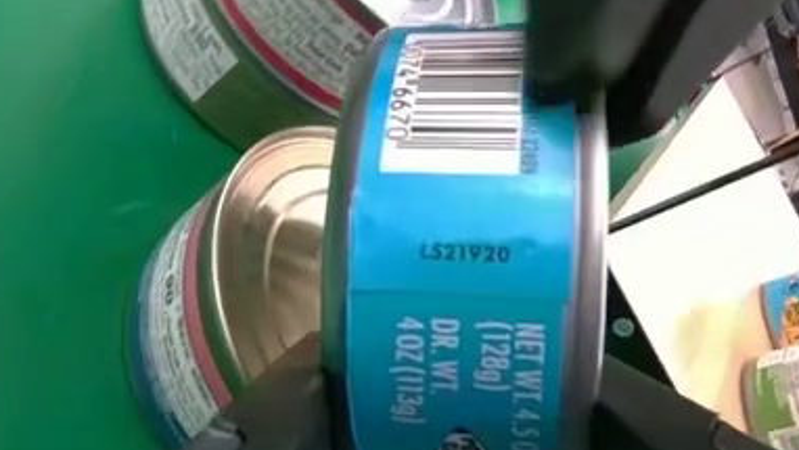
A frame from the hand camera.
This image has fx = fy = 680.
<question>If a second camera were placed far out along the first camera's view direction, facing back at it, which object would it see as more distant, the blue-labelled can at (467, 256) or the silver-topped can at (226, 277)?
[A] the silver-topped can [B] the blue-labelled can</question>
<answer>B</answer>
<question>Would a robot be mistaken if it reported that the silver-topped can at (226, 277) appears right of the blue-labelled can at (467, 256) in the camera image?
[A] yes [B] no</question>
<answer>A</answer>
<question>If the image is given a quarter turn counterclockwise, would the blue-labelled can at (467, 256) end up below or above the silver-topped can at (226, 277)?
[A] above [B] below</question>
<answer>A</answer>
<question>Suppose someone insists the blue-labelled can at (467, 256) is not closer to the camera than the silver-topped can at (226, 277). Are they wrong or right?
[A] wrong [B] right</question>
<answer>A</answer>
